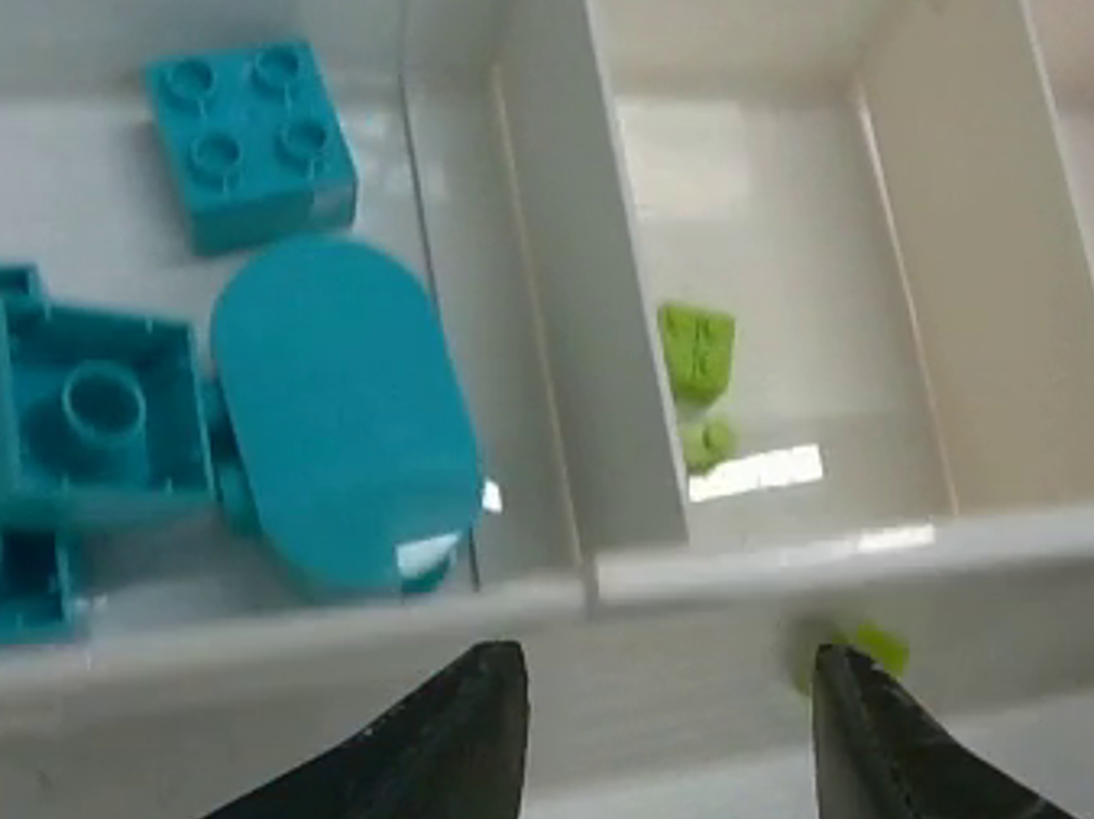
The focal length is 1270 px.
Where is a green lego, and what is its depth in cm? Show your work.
Location: (697, 335)
Edges: (695, 309), (695, 406)
Size in pixels = 406 - 309 = 97 px
True size: about 2.0 cm
Distance = focal length * true size / size in pixels = 1270 * 2.0 / 97 = 26.2 cm
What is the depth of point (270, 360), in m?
0.210
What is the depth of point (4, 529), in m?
0.196
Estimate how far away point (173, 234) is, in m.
0.242
